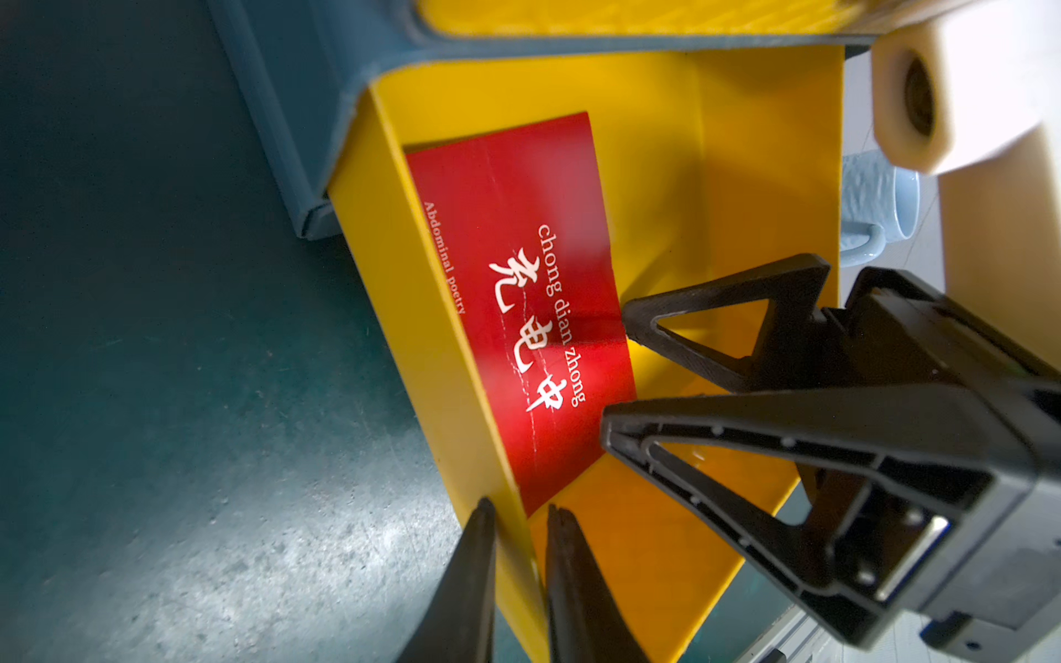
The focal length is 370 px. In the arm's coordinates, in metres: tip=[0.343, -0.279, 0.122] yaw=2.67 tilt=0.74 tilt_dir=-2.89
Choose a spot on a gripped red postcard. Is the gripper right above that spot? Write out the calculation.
Gripped red postcard: at (510, 187)
Going straight down, the gripper lands at: (526, 533)
Gap right in the picture ≈ 0.015 m (measured parallel to the ground, though from here the point appears left of the landing spot)
Gap up in the picture ≈ 0.094 m
Picture right, in the arm's axes = (cos(yaw), sin(yaw)) = (cos(2.67), sin(2.67)) = (-0.891, 0.454)
Picture up, in the arm's axes = (-sin(yaw), cos(yaw)) = (-0.454, -0.891)
Move = gap right × picture right + gap up × picture up = 0.015 × (-0.891, 0.454) + 0.094 × (-0.454, -0.891) = (-0.056, -0.077) m
Target = tip + move = (0.343, -0.279) + (-0.056, -0.077) = (0.287, -0.356) m
Length of the move = √((-0.056)² + (-0.077)²) = 0.095 m
Lined up (within 0.02 m)? 0.095 ≥ 0.02, so no
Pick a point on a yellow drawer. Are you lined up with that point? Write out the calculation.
Yellow drawer: at (716, 127)
Going straight down, the gripper lands at: (526, 533)
Gap right in the picture ≈ 0.133 m
Gap up in the picture ≈ 0.142 m
Picture right, in the arm's axes = (cos(yaw), sin(yaw)) = (cos(2.67), sin(2.67)) = (-0.891, 0.454)
Picture up, in the arm's axes = (-sin(yaw), cos(yaw)) = (-0.454, -0.891)
Move = gap right × picture right + gap up × picture up = 0.133 × (-0.891, 0.454) + 0.142 × (-0.454, -0.891) = (-0.183, -0.066) m
Target = tip + move = (0.343, -0.279) + (-0.183, -0.066) = (0.160, -0.345) m
Length of the move = √((-0.183)² + (-0.066)²) = 0.195 m
Lined up (within 0.02 m)? 0.195 ≥ 0.02, so no
